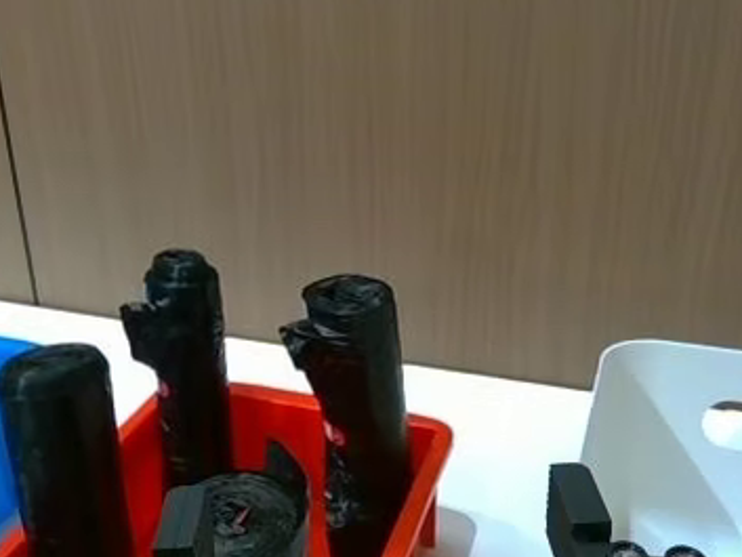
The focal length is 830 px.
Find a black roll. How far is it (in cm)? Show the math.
Position in the image: (53, 392)
Edge pixels: (22, 521), (124, 507)
Size in pixels = √((124 - 22)² + (521 - 507)²) = 103 px
Real size ≈ 4.1 cm
Depth = focal length · real size / size in pixels = 830 · 4.1 / 103 = 33.0 cm
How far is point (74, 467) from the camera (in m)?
0.336
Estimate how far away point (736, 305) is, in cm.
56.9
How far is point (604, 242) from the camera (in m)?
0.582
